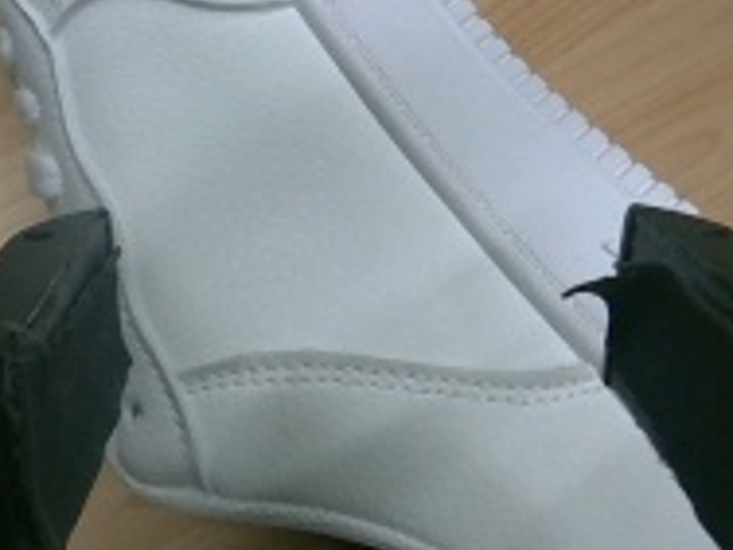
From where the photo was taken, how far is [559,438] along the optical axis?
14.0 cm

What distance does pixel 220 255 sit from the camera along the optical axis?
14.0 centimetres

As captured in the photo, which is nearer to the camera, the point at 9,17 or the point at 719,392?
the point at 719,392

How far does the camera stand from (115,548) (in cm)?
19.8

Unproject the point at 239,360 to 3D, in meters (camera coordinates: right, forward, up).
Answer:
(-0.021, 0.135, -0.014)

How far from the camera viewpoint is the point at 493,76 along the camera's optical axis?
15.8cm

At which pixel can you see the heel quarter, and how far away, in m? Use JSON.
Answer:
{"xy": [536, 497], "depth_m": 0.138}

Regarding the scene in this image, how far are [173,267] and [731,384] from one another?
87mm

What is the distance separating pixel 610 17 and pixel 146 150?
189mm

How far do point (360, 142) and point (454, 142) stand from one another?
0.055 ft

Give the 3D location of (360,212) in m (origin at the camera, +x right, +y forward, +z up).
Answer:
(-0.001, 0.144, 0.011)

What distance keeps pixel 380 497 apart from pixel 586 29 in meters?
0.19

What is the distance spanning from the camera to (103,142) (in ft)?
0.47

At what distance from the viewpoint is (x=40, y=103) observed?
5.89 inches

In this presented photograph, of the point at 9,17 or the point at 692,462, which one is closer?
the point at 692,462

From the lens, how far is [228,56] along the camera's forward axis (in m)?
0.15

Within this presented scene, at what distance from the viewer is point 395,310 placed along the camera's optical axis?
14.1 cm

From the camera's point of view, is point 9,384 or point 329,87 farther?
point 329,87
